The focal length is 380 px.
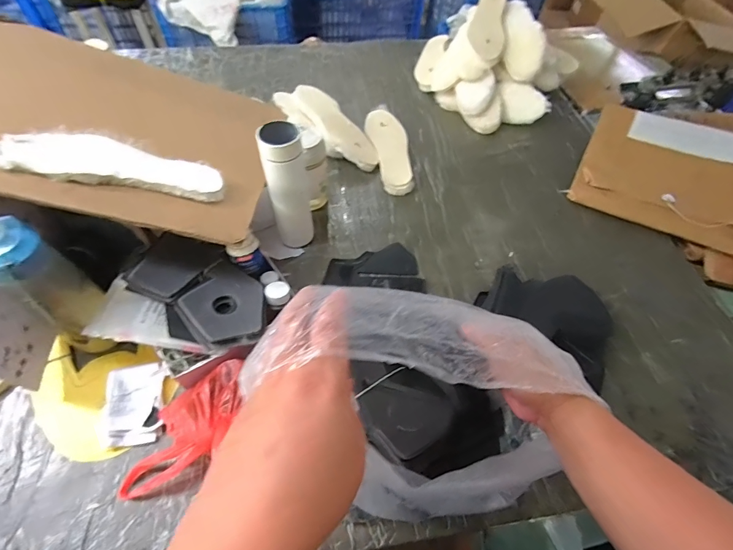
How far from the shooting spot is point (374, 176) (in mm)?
815

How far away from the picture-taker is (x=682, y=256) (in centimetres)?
72.9

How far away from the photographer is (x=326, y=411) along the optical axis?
7.37 inches

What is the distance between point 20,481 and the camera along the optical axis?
483mm

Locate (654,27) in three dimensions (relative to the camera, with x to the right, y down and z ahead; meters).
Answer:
(0.915, -0.788, 1.198)

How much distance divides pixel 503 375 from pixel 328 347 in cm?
14.5

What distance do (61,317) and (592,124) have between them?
109.9cm

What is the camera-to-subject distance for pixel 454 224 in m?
0.762

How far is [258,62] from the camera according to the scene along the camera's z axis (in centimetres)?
102.0

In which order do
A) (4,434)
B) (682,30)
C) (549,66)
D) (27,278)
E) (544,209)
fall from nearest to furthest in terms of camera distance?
(27,278), (4,434), (544,209), (549,66), (682,30)

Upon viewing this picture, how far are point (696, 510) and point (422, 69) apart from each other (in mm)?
1027

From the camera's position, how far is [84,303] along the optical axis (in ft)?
1.628

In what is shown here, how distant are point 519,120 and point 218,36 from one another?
1.340 meters

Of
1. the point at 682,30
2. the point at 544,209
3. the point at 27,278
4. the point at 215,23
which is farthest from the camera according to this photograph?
the point at 215,23

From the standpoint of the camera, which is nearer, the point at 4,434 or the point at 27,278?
the point at 27,278

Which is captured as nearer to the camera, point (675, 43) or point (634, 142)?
point (634, 142)

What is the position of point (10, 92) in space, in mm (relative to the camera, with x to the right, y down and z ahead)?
(-551, -282, 583)

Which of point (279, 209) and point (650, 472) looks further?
point (279, 209)

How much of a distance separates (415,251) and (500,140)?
1.321ft

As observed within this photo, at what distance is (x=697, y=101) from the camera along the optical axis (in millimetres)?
944

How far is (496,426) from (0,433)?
2.150 ft

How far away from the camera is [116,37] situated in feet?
6.202

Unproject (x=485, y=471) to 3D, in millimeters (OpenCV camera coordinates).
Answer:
(119, 195, 374)
